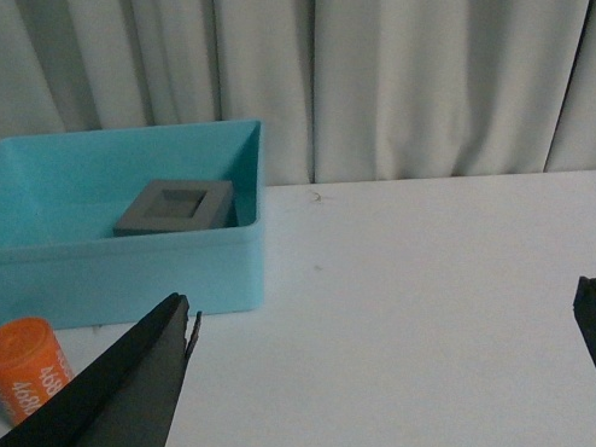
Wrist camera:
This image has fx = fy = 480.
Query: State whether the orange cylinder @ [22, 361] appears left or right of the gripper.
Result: left
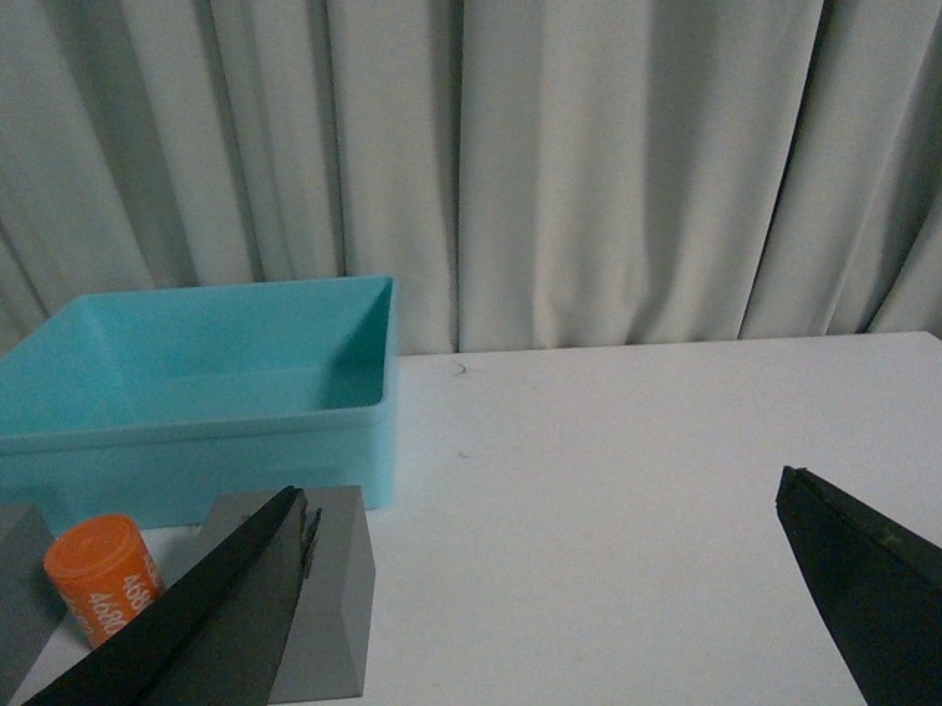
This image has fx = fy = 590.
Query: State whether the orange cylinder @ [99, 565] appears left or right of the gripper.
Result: left
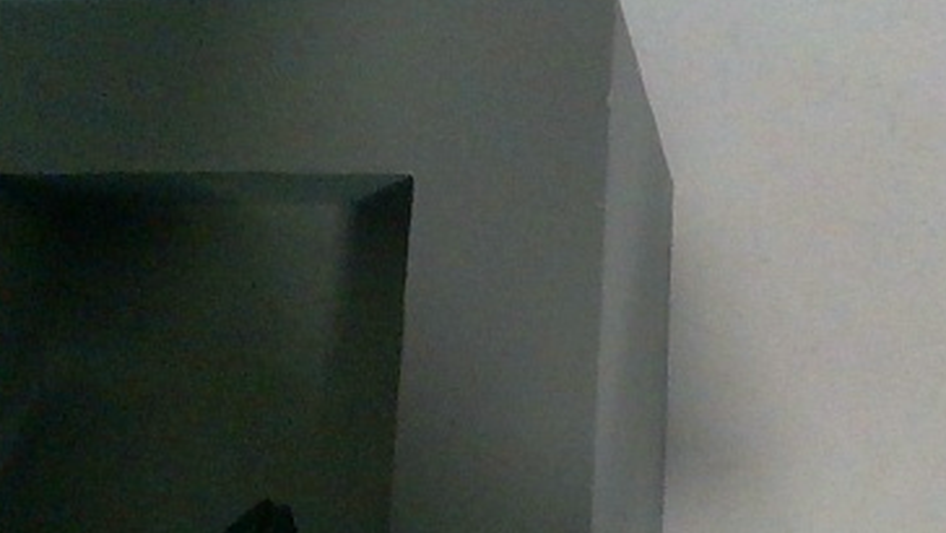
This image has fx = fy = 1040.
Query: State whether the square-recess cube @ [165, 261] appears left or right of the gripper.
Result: left
